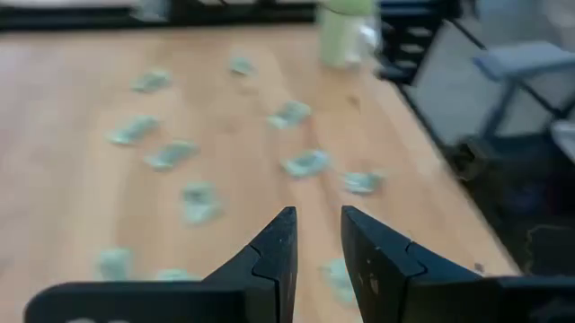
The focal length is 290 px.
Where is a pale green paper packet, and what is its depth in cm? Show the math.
Pixel: (145, 124)
Endpoints: (115, 143), (154, 116)
Apparent span = sqrt((154 - 115)**2 + (143 - 116)**2) = 47 px
True span ~ 6.7 cm
Depth = focal length * true span / apparent span = 290 * 6.7 / 47 = 41.3 cm
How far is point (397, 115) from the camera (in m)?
0.48
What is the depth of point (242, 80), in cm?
51.5
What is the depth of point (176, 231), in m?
0.31
